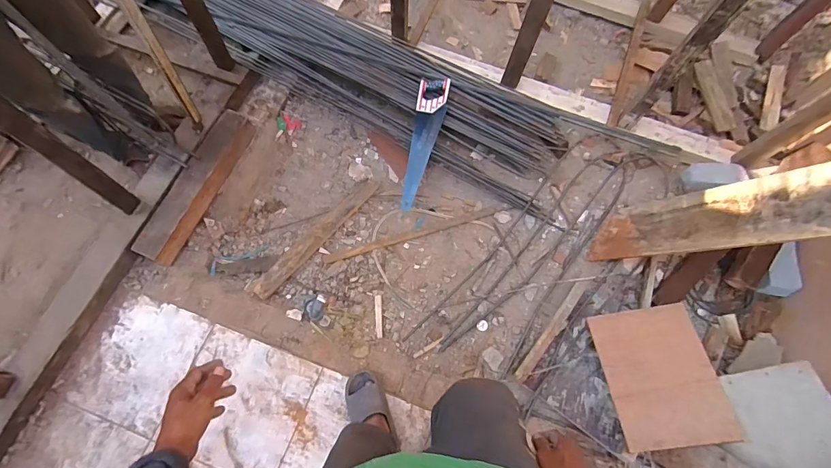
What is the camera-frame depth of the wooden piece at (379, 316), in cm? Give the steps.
Opposite edges: (377, 294), (379, 338)
Actual size across the view ≈ 16.1 cm
Apparent size = sqrt((379 - 377)^2 + (338 - 294)^2) = 44 px
Focal length ≈ 400 px
Distance = focal length * actual size / apparent size = 400 * 16.1 / 44 = 146.4 cm
